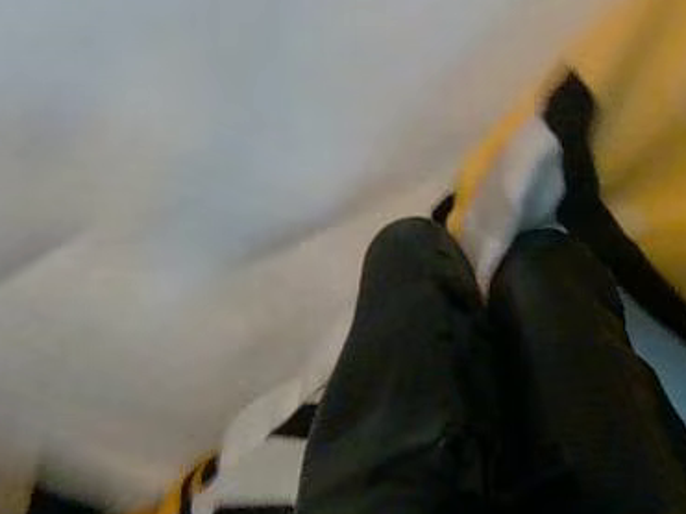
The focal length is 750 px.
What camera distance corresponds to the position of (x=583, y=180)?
3.45 inches

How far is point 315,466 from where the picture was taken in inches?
2.47

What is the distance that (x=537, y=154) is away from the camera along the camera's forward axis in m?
0.082

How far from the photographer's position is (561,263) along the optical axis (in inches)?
3.01

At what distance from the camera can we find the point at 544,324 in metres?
0.071

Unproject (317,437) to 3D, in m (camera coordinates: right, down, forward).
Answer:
(-0.002, 0.015, 0.065)

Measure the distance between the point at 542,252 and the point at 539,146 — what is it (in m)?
0.012

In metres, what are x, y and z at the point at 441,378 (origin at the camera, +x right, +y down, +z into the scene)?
(0.008, 0.010, 0.063)

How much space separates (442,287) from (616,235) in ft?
0.108

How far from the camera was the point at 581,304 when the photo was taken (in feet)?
0.233

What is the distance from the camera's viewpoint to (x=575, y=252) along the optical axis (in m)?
0.078

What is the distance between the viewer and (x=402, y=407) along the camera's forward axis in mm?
62

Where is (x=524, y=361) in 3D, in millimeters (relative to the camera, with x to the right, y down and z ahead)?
(17, 10, 69)

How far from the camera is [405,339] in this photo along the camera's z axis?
0.218 ft
